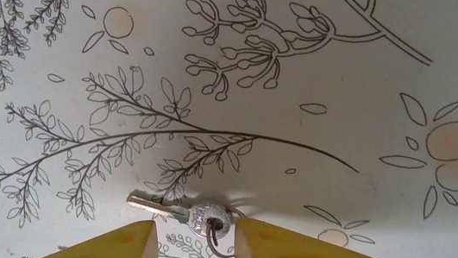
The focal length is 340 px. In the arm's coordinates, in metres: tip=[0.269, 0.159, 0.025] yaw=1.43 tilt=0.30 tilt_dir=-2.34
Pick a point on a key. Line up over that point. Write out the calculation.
Key: at (172, 207)
Spot straight below the gripper: (206, 210)
Error right in the picture ≈ -0.011 m
Error up in the picture ≈ -0.001 m
Picture right, in the arm's axes = (cos(yaw), sin(yaw)) = (cos(1.43), sin(1.43)) = (0.140, 0.990)
Picture up, in the arm's axes = (-sin(yaw), cos(yaw)) = (-0.990, 0.140)
Move = error right · picture right + error up · picture up = -0.011 · (0.140, 0.990) + (-0.001) · (-0.990, 0.140) = (-0.001, -0.011) m
New position = tip + move = (0.269, 0.159) + (-0.001, -0.011) = (0.268, 0.148) m
Distance to move = √((-0.001)² + (-0.011)²) = 0.011 m
Lined up before moving (within 0.02 m)? 0.011 < 0.02, so yes
